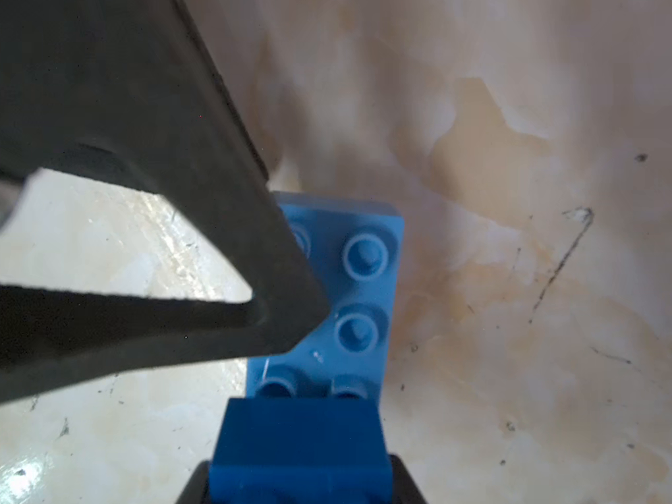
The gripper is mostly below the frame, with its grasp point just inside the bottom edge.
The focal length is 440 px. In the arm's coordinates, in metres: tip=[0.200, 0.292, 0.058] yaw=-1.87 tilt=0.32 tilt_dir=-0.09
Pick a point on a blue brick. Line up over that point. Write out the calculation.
Blue brick: pixel (349, 235)
Where the gripper would land: (306, 489)
Error right in the image ≈ 0.007 m
Error up in the image ≈ 0.050 m
Image right, in the arm's axes = (cos(yaw), sin(yaw)) = (cos(-1.87), sin(-1.87)) = (-0.295, -0.956)
Image up, in the arm's axes = (-sin(yaw), cos(yaw)) = (0.956, -0.295)
Move = error right * image right + error up * image up = 0.007 * (-0.295, -0.956) + 0.050 * (0.956, -0.295) = (0.046, -0.021) m
New position = tip + move = (0.200, 0.292) + (0.046, -0.021) = (0.246, 0.271) m
Distance to move = sqrt(0.046^2 + (-0.021)^2) = 0.051 m
Already lined up (within 0.02 m)? 0.051 >= 0.02, so no
